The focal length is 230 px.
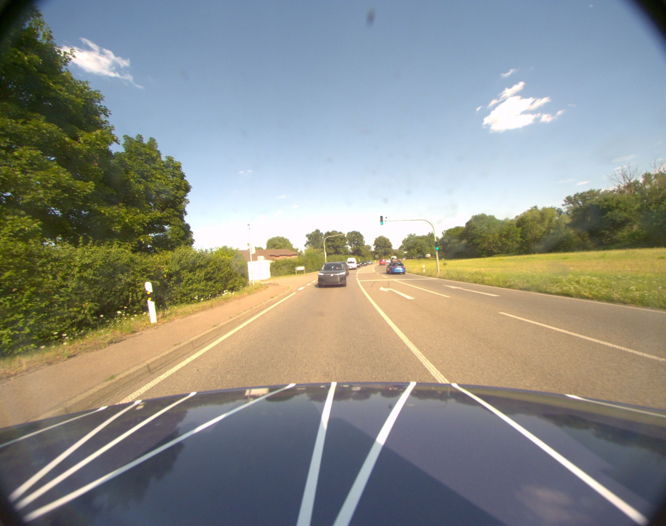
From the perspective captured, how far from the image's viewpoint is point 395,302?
9.17 meters

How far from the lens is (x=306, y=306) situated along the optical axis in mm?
9076

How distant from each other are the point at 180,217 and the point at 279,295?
8182 mm

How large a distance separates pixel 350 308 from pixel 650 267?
15.4 meters

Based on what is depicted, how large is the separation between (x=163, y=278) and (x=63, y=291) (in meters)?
3.14

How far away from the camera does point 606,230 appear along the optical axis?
4940 centimetres

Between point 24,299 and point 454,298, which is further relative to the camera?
point 454,298

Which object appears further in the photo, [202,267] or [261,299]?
[261,299]

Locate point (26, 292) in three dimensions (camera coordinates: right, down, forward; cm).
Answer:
(-547, 47, 416)

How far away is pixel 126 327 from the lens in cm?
531

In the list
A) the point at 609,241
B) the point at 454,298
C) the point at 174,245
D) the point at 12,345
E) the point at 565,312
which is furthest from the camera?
the point at 609,241

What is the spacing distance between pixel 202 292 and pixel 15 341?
5301 millimetres

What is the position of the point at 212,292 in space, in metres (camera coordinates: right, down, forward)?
(-5.11, 1.12, 9.78)

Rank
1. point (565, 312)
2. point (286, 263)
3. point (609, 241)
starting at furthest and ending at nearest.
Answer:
1. point (609, 241)
2. point (286, 263)
3. point (565, 312)

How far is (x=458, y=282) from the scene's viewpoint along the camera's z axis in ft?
54.0

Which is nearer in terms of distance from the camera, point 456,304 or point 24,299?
point 24,299

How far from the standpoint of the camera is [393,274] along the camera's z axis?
26.4m

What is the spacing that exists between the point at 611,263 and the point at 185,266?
2295cm

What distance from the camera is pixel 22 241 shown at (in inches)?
193

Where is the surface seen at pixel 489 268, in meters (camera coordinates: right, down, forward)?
(13.69, 0.23, 20.67)

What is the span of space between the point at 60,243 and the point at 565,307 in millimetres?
16066

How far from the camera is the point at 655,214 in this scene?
34.5m

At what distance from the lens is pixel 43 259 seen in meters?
4.46
